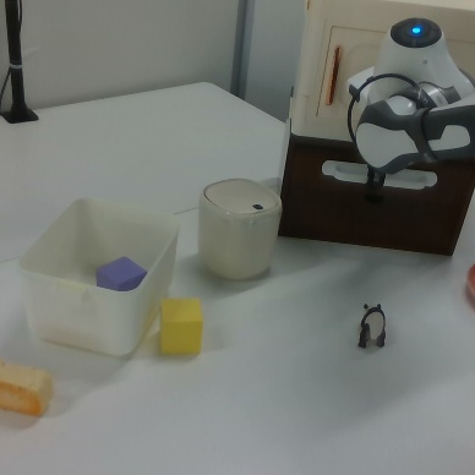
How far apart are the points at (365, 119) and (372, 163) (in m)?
0.062
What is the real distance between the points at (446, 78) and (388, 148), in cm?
12.9
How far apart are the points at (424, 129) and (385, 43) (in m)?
0.184
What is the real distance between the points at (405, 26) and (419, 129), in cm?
18.9
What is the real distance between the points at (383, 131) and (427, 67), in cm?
11.6
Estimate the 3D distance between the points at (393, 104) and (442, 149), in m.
0.123
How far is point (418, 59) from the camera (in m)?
1.011
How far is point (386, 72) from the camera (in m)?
1.055
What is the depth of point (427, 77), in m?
1.020
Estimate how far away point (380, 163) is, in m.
1.018
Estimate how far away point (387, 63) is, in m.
1.042
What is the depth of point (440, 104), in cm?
99.9
